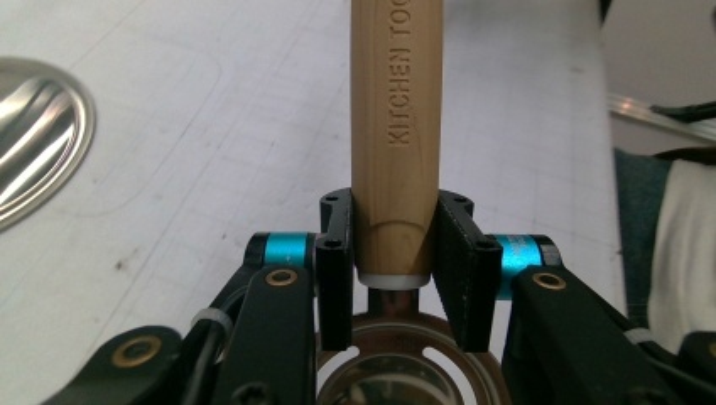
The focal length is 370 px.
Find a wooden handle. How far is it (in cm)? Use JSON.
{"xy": [395, 26], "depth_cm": 8.6}
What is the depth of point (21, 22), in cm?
26.9
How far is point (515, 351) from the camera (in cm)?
7.2
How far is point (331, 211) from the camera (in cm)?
9.0
